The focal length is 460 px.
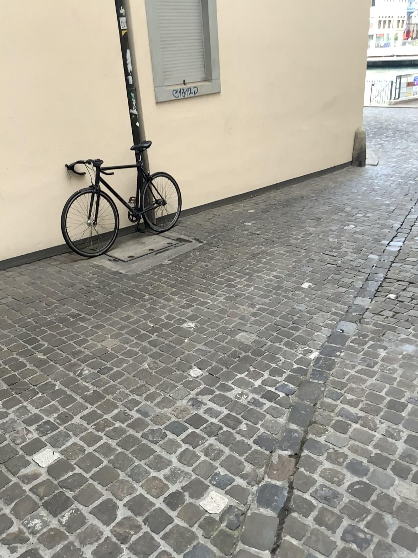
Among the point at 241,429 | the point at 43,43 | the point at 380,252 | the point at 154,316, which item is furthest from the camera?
the point at 380,252

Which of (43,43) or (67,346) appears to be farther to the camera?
(43,43)

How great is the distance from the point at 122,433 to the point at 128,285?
1.85m

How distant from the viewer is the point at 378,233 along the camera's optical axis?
5.00 m

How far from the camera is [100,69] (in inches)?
180

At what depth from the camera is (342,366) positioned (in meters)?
2.70

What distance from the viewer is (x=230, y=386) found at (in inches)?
101

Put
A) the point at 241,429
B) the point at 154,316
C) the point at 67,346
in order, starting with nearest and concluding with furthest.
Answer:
the point at 241,429
the point at 67,346
the point at 154,316

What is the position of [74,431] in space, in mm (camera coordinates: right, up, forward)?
(-641, -758, 2217)

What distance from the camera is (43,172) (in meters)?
4.35

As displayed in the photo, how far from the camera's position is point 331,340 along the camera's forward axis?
300 centimetres

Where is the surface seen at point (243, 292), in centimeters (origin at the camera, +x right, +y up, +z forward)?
(29, -15, 374)

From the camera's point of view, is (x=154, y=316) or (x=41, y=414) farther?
(x=154, y=316)

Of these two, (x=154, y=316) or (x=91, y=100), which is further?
(x=91, y=100)

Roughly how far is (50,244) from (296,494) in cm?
355

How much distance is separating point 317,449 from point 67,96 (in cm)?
381

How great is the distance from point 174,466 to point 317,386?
0.94 m

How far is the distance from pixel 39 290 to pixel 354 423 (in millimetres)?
2709

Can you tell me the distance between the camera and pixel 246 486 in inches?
74.9

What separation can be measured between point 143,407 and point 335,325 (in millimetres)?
1493

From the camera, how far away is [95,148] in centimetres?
473

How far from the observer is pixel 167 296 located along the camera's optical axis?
3701mm

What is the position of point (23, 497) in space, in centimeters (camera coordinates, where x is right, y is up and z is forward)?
(-74, -90, 187)
